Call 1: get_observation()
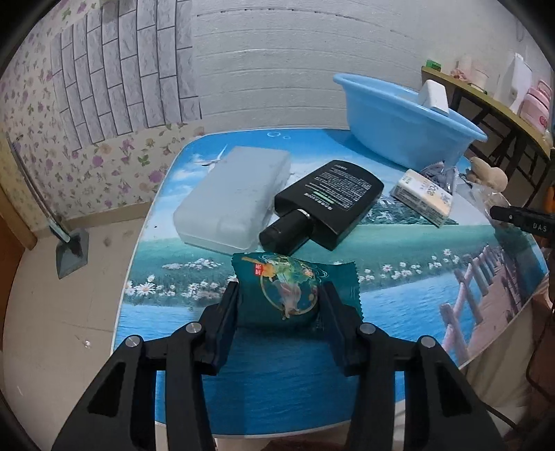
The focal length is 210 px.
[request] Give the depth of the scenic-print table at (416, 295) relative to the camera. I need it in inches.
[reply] 4.9 in
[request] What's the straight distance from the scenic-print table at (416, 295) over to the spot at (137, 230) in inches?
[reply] 42.4 in
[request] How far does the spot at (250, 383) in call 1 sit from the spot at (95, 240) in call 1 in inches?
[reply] 47.1 in
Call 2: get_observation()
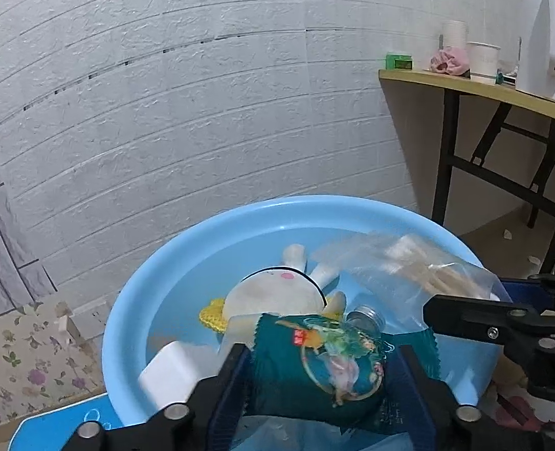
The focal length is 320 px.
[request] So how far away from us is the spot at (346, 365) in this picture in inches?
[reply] 4.2 in
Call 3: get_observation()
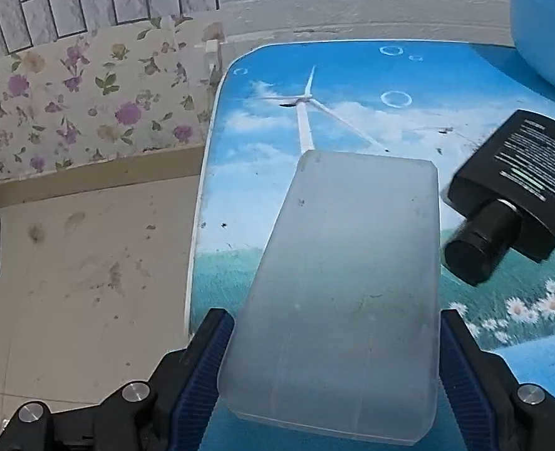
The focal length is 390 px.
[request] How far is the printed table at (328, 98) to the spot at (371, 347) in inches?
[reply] 7.4 in
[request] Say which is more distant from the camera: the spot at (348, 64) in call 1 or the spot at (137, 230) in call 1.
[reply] The spot at (137, 230) in call 1
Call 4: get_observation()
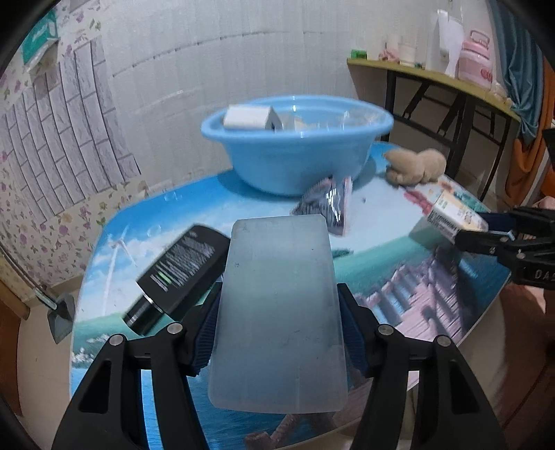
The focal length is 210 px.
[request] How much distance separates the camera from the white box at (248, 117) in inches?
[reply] 6.7 in
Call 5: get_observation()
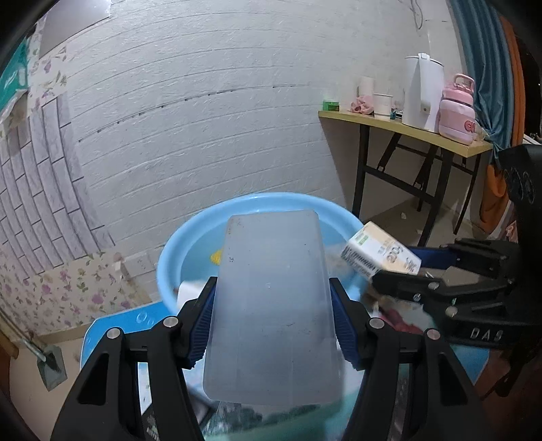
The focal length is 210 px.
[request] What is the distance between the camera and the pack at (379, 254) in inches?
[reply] 5.3 in
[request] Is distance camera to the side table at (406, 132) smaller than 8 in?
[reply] No
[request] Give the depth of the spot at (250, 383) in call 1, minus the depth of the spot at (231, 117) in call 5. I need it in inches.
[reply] -20.2 in
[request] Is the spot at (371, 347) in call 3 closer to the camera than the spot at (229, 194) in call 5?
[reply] Yes
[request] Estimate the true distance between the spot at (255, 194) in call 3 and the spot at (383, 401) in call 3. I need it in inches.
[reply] 4.9 in
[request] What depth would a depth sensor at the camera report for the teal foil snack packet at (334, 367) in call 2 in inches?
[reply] 4.2 in
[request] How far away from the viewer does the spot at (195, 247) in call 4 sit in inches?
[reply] 7.1 in
